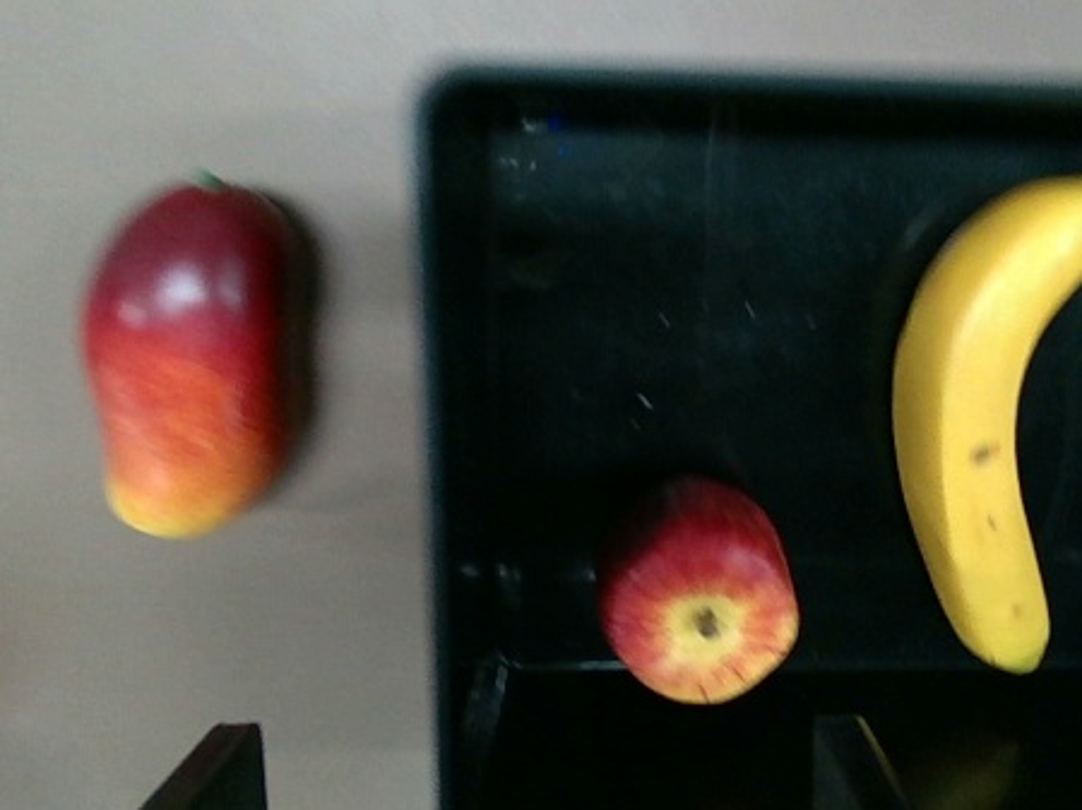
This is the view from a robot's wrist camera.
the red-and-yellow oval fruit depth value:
0.273 metres.
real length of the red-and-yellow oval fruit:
0.107 metres.
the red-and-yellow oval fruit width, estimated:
0.074 metres.
